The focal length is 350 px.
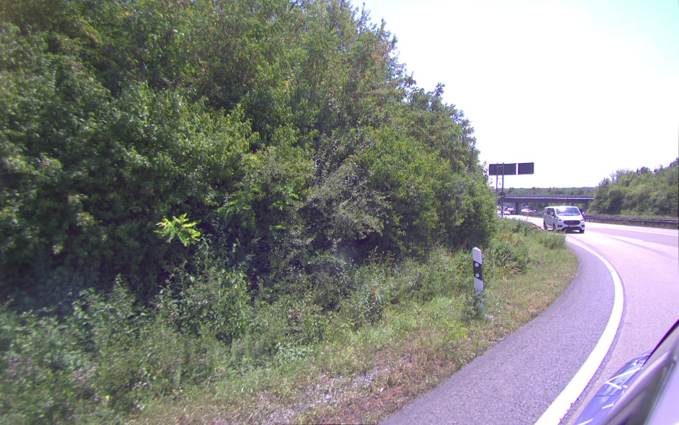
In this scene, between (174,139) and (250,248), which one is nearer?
(174,139)

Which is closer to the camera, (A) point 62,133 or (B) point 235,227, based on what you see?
(A) point 62,133

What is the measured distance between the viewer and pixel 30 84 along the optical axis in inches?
174

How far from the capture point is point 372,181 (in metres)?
8.27

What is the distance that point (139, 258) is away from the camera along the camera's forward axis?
17.6ft

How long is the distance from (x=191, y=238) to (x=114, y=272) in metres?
1.17

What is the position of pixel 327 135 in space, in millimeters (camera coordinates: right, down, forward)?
(-191, -1797, 9011)

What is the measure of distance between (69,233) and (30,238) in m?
0.70

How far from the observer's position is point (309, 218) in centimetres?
764

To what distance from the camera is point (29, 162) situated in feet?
14.1

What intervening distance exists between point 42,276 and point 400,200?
6.94 metres

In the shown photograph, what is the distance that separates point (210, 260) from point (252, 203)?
5.56 ft

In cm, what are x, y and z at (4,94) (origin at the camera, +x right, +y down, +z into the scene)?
(-418, -138, 444)

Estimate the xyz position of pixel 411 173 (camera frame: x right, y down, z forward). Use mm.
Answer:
(1874, -826, 8607)

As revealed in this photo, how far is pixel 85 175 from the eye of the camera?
500 centimetres

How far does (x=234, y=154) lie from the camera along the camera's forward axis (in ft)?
19.5

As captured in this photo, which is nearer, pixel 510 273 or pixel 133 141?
pixel 133 141

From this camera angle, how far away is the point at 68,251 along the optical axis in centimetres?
473

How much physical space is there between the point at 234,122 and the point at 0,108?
3.17 meters

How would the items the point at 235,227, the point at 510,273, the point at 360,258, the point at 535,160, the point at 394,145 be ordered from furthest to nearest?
the point at 535,160, the point at 510,273, the point at 394,145, the point at 360,258, the point at 235,227

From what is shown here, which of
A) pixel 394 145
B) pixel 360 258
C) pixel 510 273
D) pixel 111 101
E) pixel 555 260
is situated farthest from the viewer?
pixel 555 260

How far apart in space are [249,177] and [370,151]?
12.7 ft

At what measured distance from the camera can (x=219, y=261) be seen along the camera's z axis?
5.41 metres
